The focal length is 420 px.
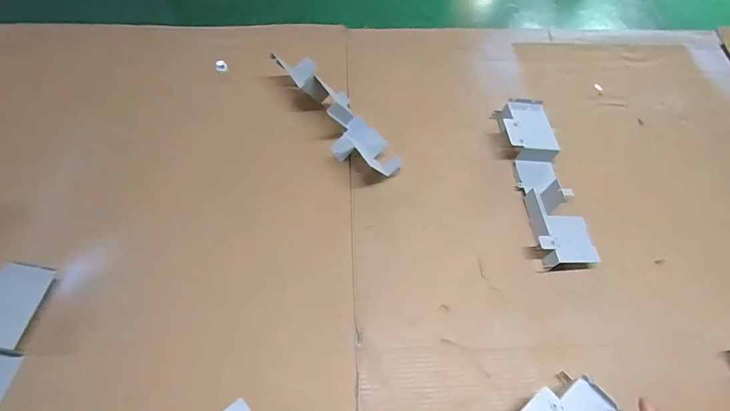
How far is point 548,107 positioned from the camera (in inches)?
34.35

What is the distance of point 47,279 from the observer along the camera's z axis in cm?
58.8

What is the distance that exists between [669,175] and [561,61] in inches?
12.41

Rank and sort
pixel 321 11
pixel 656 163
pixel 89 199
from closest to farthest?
1. pixel 89 199
2. pixel 656 163
3. pixel 321 11

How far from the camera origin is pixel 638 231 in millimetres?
690

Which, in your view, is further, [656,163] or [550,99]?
[550,99]

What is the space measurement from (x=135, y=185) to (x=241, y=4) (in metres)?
1.949

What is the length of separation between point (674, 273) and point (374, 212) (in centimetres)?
48.3

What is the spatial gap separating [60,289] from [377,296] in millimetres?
456

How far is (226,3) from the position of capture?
2321 mm

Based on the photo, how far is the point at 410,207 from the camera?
69.6 centimetres

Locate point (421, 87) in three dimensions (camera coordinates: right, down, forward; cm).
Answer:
(11.4, -23.9, 84.3)

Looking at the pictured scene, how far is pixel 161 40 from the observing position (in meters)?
0.911

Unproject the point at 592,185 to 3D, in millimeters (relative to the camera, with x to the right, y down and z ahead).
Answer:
(404, -36, 739)

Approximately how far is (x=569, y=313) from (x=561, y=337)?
0.129 feet

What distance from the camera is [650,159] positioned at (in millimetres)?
783

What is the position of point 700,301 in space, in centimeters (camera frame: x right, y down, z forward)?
(51.1, 14.7, 63.5)

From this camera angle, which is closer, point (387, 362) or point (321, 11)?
point (387, 362)

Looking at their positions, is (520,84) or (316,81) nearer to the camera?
(316,81)

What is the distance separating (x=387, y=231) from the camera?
2.234 ft

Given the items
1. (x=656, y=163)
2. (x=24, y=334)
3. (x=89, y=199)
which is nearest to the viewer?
(x=24, y=334)

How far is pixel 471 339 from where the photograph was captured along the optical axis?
23.51 inches

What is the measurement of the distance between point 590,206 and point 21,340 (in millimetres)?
870
